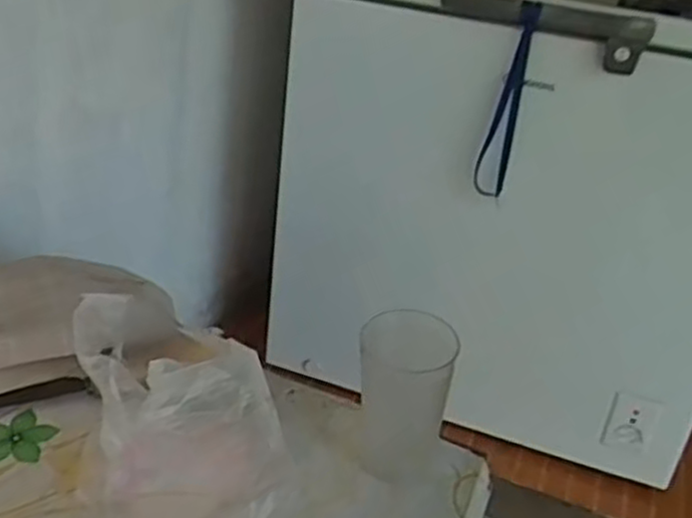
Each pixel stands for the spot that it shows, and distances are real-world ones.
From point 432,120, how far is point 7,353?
77.1 centimetres

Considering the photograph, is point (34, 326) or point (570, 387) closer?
point (34, 326)

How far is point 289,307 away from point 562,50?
2.277 feet

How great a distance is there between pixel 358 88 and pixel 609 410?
2.377 feet

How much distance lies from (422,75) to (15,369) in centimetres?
77.4

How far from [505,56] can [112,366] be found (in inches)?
30.93

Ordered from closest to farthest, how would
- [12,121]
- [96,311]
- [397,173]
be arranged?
[96,311], [12,121], [397,173]

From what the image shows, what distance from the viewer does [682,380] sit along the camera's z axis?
1295 mm

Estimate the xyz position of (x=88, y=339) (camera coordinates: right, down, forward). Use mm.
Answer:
(-198, 62, 582)

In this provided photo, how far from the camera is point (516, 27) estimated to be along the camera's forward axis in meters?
1.086

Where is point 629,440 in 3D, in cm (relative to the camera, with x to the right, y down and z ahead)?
(51.1, 32.6, 138.1)

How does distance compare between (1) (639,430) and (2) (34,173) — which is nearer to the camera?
(2) (34,173)

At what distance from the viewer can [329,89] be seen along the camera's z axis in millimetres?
1290

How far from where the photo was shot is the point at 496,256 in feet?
4.386

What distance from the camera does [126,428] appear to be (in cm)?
58.6

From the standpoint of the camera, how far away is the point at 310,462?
2.055 feet

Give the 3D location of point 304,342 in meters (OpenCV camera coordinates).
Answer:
(-0.084, 0.169, 1.535)

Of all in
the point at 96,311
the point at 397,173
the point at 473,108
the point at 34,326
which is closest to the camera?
the point at 96,311

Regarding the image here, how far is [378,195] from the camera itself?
53.29 inches

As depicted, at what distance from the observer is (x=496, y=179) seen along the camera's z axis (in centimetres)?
122.4

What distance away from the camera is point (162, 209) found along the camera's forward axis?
1322 mm

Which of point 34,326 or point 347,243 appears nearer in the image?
point 34,326

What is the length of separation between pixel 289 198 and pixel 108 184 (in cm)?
35.8
